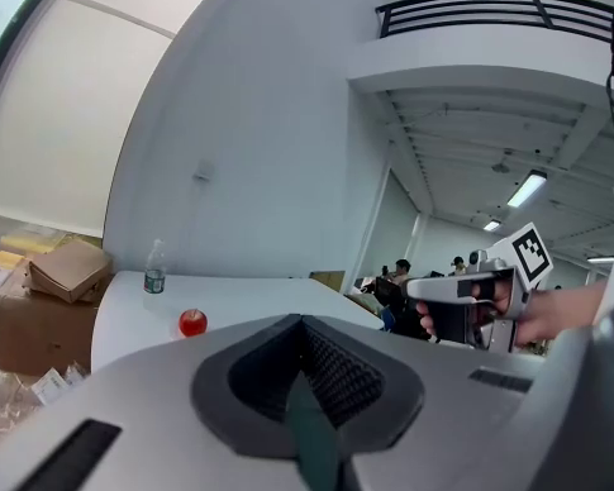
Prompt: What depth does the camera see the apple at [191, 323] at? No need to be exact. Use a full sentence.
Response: From the look of it, the apple at [191, 323] is 18 inches from the camera.

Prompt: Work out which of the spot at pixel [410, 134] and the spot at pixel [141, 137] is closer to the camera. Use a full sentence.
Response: Looking at the spot at pixel [410, 134] and the spot at pixel [141, 137], the camera sits closer to the spot at pixel [141, 137].

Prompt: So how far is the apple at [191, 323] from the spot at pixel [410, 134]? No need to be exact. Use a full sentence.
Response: The spot at pixel [410, 134] lies at a distance from the apple at [191, 323] of about 116 inches.

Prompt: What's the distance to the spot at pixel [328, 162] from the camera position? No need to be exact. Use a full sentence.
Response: From where the picture was taken, the spot at pixel [328, 162] is about 54 inches away.

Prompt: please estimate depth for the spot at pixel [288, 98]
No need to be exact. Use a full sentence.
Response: The depth at the spot at pixel [288, 98] is 36 inches.

